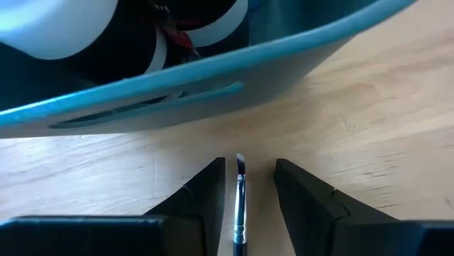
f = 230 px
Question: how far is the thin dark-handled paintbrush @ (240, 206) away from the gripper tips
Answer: about 1.7 cm

